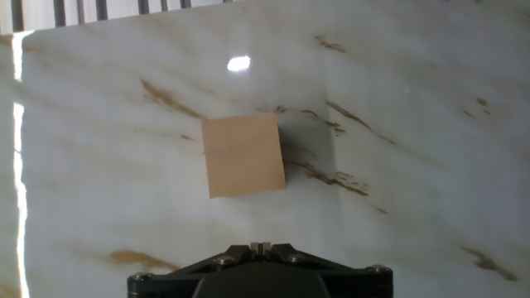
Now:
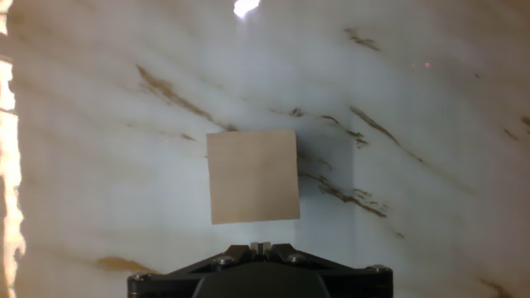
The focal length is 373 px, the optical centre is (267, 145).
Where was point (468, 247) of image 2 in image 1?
[444, 218]
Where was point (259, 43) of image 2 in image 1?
[243, 53]
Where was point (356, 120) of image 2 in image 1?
[332, 112]
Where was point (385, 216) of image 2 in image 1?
[367, 194]
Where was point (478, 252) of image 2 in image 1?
[454, 222]
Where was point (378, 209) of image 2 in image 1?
[359, 188]
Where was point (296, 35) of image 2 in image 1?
[274, 44]
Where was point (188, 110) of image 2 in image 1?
[185, 114]
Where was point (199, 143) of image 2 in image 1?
[197, 142]
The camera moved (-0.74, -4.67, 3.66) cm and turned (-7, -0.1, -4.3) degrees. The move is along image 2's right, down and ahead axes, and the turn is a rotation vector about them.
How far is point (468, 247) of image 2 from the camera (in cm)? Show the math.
Same point in image 1: (444, 218)
Lens distortion: small
With the camera's turn undone = (444, 218) rotated by (7, 0.1, 4.3) degrees = (437, 184)
Parallax in y = 184 - 247 = -63 px
Pixels from centre = 184 - 145 = 39 px
Depth = (focal length * move down - pixels from centre * move ahead) / parallax = (373 * (-4.67) - 39 * 3.66) / (-63) = (-1741.91 - 142.74) / (-63) = -1884.65 / (-63) = 29.9 cm
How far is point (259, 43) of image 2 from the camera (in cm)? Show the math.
Same point in image 1: (243, 53)
Lens distortion: small
With the camera's turn undone = (243, 53) rotated by (7, 0.1, 4.3) degrees = (252, 1)
Parallax in y = 1 - 43 = -42 px
Pixels from centre = 1 - 145 = -144 px
Depth = (focal length * move down - pixels from centre * move ahead) / parallax = (373 * (-4.67) - (-144) * 3.66) / (-42) = (-1741.91 - (-527.04)) / (-42) = -1214.87 / (-42) = 28.9 cm
